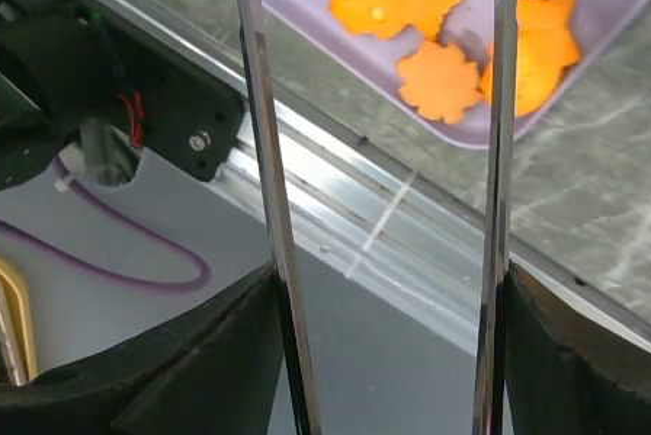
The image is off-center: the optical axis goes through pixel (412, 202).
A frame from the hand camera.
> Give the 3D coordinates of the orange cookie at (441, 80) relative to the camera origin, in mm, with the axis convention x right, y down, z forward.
[14, -59, 278]
